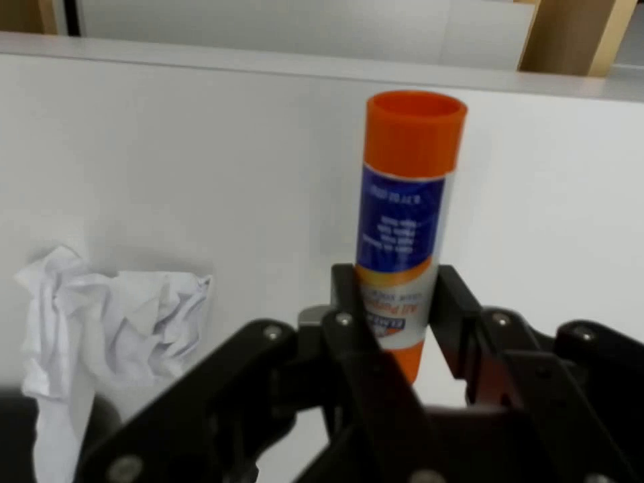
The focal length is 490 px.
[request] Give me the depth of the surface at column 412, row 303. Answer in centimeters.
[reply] 15.7 centimetres.
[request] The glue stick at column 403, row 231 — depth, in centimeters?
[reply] 14.2 centimetres.
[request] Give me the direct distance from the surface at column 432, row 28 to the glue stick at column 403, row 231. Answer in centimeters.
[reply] 23.2 centimetres.
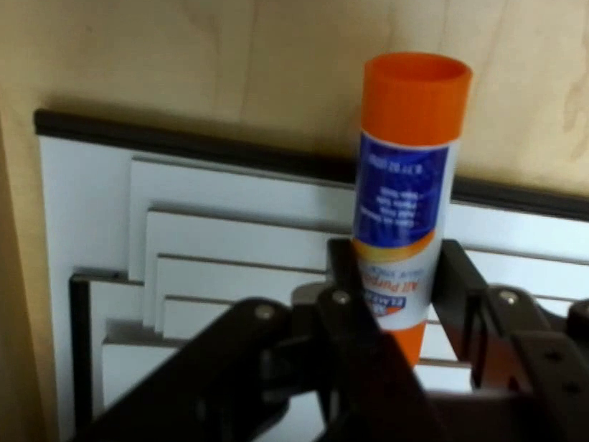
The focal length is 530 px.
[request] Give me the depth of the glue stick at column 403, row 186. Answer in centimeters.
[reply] 14.0 centimetres.
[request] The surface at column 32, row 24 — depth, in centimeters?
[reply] 16.2 centimetres.
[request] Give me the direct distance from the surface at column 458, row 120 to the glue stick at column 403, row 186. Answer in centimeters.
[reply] 2.2 centimetres.
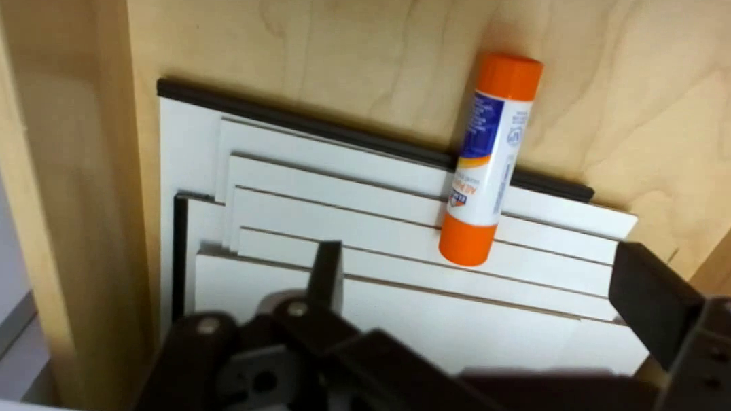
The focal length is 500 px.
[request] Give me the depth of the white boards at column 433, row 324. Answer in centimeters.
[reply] 30.8 centimetres.
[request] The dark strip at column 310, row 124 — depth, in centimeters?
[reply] 25.1 centimetres.
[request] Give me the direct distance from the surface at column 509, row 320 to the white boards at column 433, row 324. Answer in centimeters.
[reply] 4.6 centimetres.
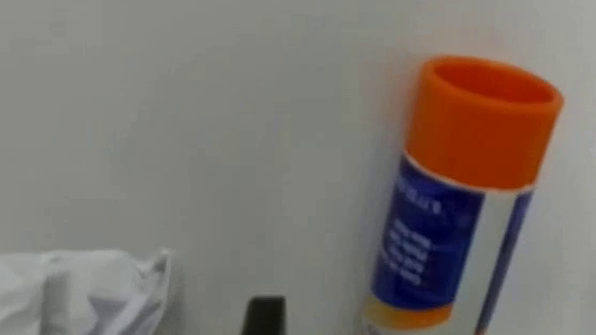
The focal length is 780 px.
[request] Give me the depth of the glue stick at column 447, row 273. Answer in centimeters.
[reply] 14.2 centimetres.
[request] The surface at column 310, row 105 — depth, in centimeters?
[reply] 15.6 centimetres.
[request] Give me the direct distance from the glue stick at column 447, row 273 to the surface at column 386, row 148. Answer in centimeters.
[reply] 3.2 centimetres.
